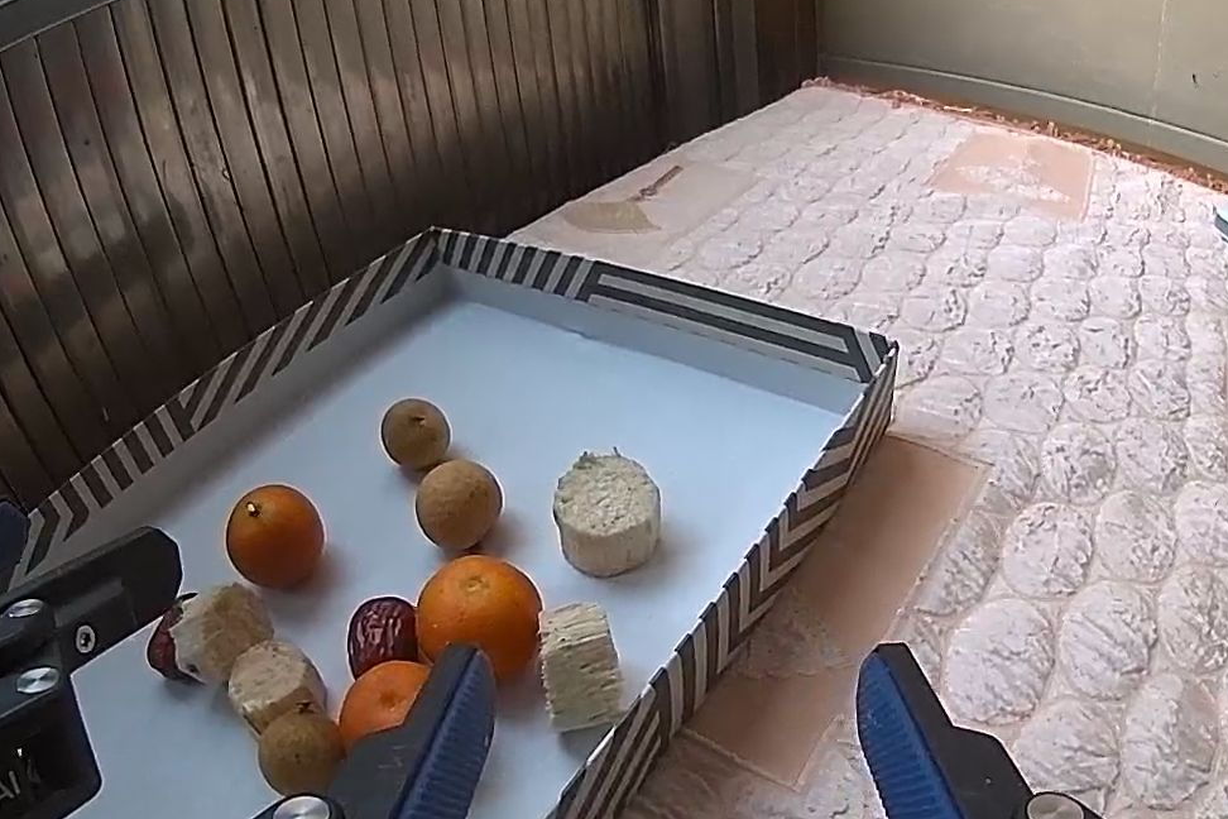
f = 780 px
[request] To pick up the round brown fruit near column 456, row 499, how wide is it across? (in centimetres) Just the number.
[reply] 2.5
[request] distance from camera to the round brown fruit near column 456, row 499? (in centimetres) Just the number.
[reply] 22.6
